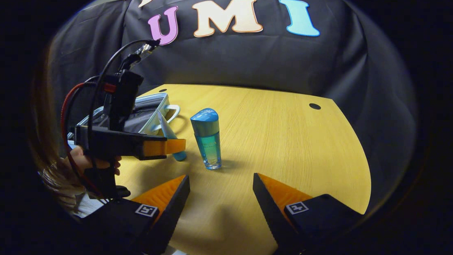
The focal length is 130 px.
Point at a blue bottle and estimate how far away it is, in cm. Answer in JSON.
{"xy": [205, 119], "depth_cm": 19.2}
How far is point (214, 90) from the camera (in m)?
0.698
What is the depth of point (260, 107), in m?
0.504
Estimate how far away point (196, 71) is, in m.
0.741
